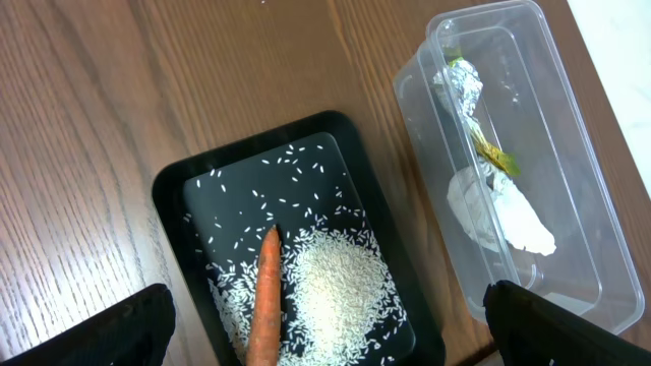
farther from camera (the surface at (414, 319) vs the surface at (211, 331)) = The surface at (414, 319).
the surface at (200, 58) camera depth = 32.3 cm.
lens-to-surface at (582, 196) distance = 32.4 cm.
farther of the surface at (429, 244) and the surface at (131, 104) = The surface at (429, 244).
